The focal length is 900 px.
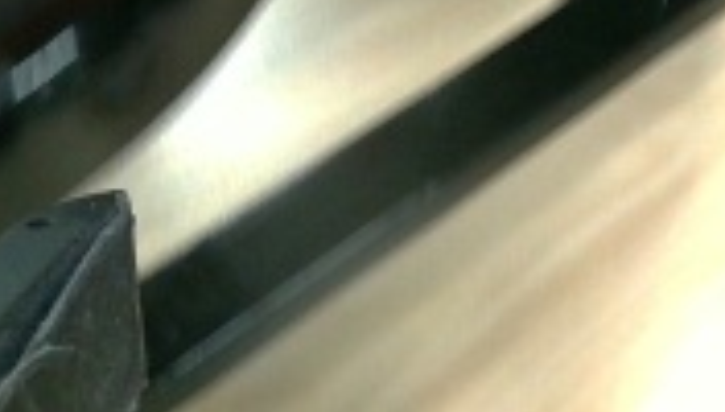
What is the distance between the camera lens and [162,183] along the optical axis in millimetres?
239

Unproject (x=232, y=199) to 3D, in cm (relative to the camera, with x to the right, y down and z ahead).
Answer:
(-3.4, -0.2, 23.4)

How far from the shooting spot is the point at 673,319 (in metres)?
0.206

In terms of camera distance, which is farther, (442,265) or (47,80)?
(442,265)

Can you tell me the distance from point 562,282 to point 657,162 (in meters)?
0.047

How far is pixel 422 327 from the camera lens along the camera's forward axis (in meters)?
0.209

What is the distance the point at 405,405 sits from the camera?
0.197 meters

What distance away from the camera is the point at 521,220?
0.744 feet

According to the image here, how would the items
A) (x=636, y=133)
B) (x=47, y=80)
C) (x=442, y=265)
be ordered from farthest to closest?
(x=636, y=133) > (x=442, y=265) > (x=47, y=80)

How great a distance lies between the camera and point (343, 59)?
0.265 metres

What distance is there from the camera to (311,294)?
21.2cm

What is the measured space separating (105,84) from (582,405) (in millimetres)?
125

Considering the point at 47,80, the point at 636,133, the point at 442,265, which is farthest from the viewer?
the point at 636,133

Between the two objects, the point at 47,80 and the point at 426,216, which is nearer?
the point at 47,80

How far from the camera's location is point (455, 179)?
22.8 cm

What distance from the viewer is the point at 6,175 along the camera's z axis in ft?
0.364

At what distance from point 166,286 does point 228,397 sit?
0.030 m

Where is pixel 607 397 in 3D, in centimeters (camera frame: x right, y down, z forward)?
(5.4, 4.2, 19.6)

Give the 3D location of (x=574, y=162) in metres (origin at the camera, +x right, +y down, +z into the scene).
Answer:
(0.057, -0.012, 0.237)

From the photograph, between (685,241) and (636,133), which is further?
(636,133)

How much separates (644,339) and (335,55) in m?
0.122

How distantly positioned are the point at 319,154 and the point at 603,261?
8.0 cm

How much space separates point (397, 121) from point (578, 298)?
2.63 inches
